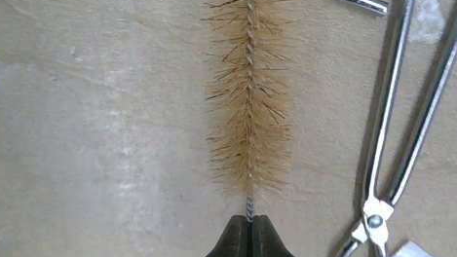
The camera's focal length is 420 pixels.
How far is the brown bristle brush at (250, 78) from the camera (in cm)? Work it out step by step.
Real size ≈ 2.5 cm
Edge pixels: (213, 79), (287, 78)
Size in the image = √((287 - 213)² + (79 - 78)²) = 74 px
Depth = focal length × real size / size in the image = 420 × 2.5 / 74 = 14.2 cm
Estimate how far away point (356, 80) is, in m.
0.14
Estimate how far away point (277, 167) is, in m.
0.15
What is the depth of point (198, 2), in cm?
13.2
